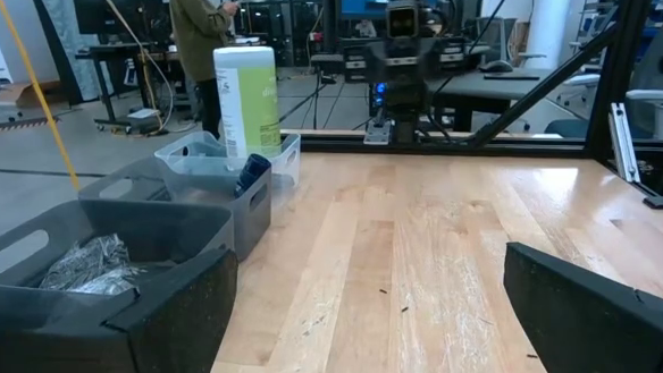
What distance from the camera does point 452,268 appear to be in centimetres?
39.8

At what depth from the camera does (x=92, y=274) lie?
1.140 feet

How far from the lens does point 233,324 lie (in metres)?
0.334

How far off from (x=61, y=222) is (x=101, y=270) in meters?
0.083

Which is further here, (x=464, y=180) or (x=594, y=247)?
(x=464, y=180)

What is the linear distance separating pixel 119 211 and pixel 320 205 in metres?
0.262

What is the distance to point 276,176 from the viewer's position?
531 mm

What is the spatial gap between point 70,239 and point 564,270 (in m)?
0.457

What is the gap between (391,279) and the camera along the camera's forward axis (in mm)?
386

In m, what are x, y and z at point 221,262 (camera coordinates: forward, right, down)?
(0.092, -0.027, 0.019)

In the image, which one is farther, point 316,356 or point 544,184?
point 544,184

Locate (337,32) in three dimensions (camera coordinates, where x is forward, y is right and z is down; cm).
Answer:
(132.9, 2.3, -55.6)

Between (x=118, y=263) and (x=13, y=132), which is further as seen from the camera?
(x=13, y=132)

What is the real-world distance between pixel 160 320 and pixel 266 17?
17.514ft

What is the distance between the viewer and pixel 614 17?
60.6cm

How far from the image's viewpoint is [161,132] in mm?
4267

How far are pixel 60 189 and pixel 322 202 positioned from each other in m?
3.256

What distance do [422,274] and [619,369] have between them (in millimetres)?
332

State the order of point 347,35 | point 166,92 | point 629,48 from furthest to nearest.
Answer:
point 166,92
point 347,35
point 629,48

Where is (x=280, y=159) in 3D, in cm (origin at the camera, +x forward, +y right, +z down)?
(53.7, -7.3, -3.9)

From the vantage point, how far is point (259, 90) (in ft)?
2.159

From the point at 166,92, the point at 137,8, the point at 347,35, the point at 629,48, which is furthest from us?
the point at 166,92

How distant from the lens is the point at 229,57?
0.633 metres
